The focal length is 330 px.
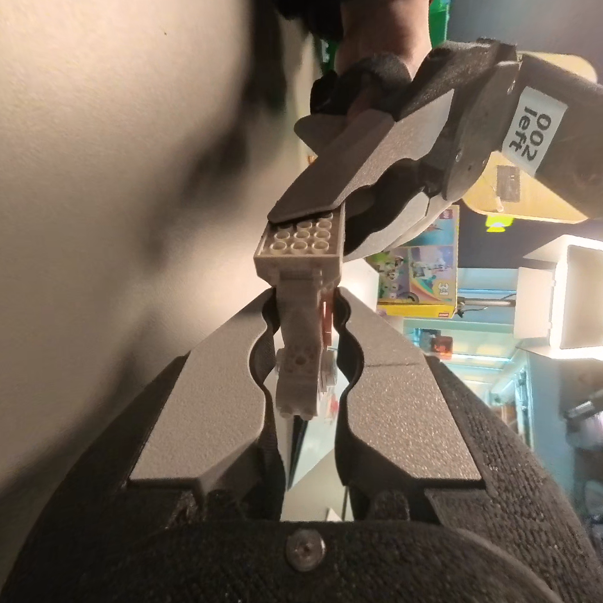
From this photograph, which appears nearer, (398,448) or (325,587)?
(325,587)

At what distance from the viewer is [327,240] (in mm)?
128

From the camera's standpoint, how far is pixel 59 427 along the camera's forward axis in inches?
3.67

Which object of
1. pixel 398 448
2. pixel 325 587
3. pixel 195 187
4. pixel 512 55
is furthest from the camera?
pixel 512 55

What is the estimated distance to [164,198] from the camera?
131 millimetres

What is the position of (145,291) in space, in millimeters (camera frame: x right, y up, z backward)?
(-57, 3, -122)

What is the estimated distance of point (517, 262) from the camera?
87.34 inches

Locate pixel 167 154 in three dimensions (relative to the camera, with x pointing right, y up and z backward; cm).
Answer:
(-5.1, 5.6, -13.2)

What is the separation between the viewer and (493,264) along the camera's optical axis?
2.295 m

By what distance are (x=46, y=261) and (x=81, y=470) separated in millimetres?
57

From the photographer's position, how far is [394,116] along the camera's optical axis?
139mm

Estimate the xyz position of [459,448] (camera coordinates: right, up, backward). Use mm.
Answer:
(33, -31, -67)

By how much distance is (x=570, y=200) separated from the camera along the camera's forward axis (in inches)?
7.02

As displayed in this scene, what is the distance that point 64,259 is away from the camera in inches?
3.74

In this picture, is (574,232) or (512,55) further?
(574,232)

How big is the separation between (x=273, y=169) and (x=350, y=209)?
0.062 metres

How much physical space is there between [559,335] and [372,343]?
0.616 m

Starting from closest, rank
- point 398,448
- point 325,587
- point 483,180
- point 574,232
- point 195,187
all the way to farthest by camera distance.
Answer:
point 325,587 < point 398,448 < point 195,187 < point 483,180 < point 574,232

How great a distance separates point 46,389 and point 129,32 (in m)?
0.115

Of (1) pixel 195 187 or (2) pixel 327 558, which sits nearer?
(2) pixel 327 558

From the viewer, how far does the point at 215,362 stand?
3.66 inches

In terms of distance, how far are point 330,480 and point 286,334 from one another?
1.105 feet

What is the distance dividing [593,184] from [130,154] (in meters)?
0.209
